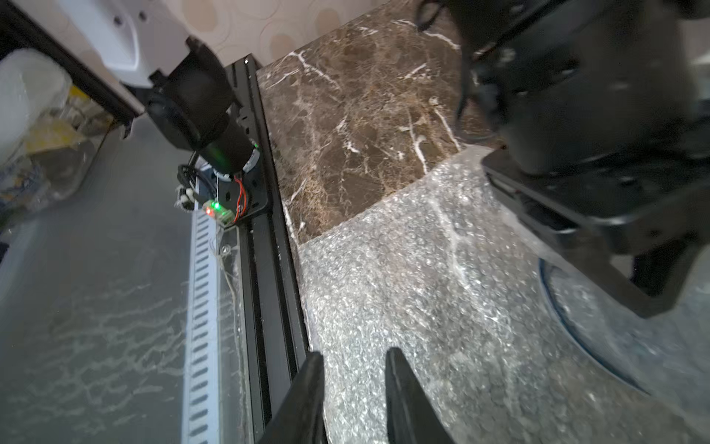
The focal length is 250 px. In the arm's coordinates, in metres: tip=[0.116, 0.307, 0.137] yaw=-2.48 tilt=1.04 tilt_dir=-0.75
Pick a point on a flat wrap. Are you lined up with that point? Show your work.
Flat wrap: at (422, 269)
Going straight down, the gripper lands at: (395, 374)
Offset right in the image ≈ 0.032 m
Offset up in the image ≈ 0.079 m
Image right, in the arm's axes = (cos(yaw), sin(yaw)) = (cos(-2.48), sin(-2.48)) = (-0.789, -0.614)
Image up, in the arm's axes = (-sin(yaw), cos(yaw)) = (0.614, -0.789)
Move = offset right × image right + offset up × image up = 0.032 × (-0.789, -0.614) + 0.079 × (0.614, -0.789) = (0.023, -0.082) m
Goal = tip + move = (0.116, 0.307) + (0.023, -0.082) = (0.139, 0.225) m
Length of the move = √(0.023² + (-0.082)²) = 0.085 m
Lined up (within 0.02 m)? 0.085 ≥ 0.02, so no
